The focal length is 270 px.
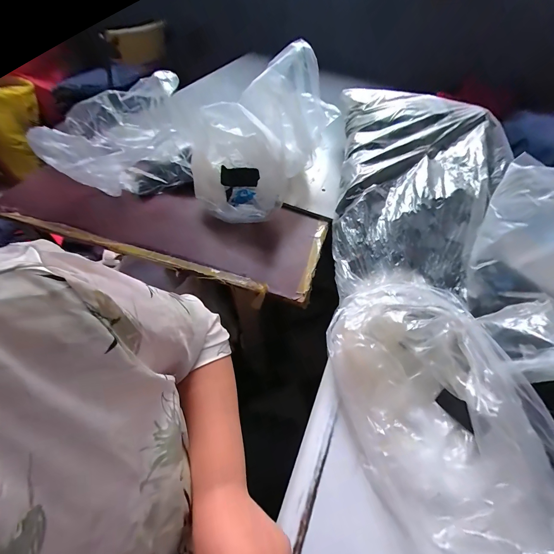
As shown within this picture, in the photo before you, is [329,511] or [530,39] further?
[530,39]

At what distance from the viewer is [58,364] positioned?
172 millimetres

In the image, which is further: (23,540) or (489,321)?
(489,321)

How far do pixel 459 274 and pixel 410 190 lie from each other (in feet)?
0.62

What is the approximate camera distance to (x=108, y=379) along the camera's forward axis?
0.20m

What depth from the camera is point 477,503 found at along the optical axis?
0.29m

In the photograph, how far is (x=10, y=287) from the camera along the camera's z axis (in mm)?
161

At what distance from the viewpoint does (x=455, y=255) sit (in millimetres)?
487

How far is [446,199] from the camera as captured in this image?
1.672ft

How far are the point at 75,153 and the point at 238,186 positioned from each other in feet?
1.04

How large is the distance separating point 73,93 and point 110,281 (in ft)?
6.64

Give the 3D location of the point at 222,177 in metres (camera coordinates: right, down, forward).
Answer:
(-0.117, -0.214, 0.590)

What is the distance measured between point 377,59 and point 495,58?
1.372ft

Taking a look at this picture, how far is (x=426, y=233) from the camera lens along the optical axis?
0.51m

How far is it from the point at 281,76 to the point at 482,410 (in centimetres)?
63.7

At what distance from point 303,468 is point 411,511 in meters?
0.12

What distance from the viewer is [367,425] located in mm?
333

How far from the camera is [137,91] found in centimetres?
55.7

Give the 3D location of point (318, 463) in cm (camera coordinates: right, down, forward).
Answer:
(4.9, 22.1, 32.5)

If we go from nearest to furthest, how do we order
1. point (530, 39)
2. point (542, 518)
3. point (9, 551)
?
point (9, 551)
point (542, 518)
point (530, 39)

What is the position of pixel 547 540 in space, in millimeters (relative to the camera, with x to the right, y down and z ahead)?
(260, 253, 263)

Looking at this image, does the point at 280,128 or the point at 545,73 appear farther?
the point at 545,73

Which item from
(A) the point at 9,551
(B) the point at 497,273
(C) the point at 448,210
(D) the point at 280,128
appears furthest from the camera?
(D) the point at 280,128
